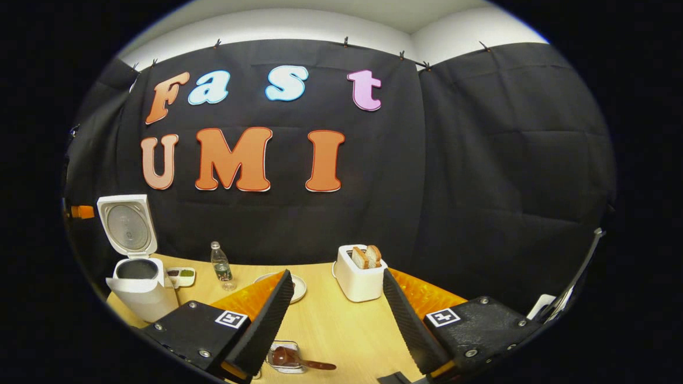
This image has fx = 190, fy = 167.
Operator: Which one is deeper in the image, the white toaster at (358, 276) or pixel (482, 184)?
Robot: Pixel (482, 184) lies farther out.
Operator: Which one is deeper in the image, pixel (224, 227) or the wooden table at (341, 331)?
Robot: Pixel (224, 227) lies farther out.
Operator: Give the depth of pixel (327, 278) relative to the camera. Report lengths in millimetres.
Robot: Somewhere near 674 mm.
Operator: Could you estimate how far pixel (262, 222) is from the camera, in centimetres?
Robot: 78.0 cm or so.
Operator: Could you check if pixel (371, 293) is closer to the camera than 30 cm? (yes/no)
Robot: no
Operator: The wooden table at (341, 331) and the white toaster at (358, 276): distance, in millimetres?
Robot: They're about 201 mm apart.
